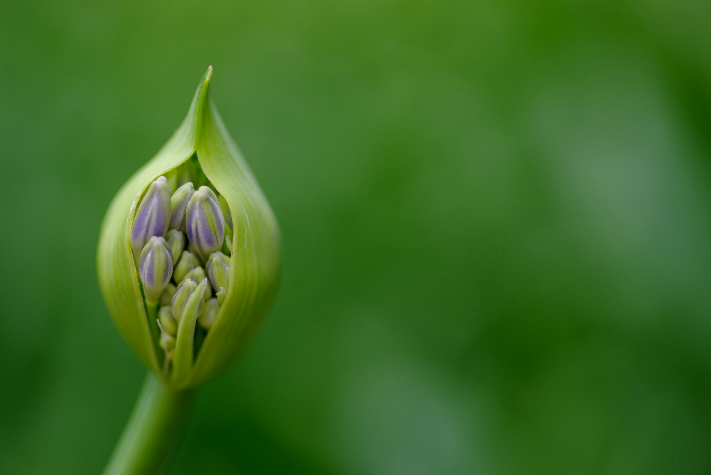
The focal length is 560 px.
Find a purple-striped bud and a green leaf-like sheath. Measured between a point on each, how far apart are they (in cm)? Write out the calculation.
Purple-striped bud: pixel (151, 214), depth ≈ 10.1 cm
Green leaf-like sheath: pixel (244, 246), depth ≈ 10.2 cm
Difference in the image plane ≈ 1.7 cm
Depth difference = 10.2 - 10.1 = 0.1 cm
Total distance = √(difference in the image plane² + depth difference²) = √(1.7² + 0.1²) = 1.7 cm
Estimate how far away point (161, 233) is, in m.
0.102
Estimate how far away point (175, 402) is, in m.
0.116
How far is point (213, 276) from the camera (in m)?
0.104
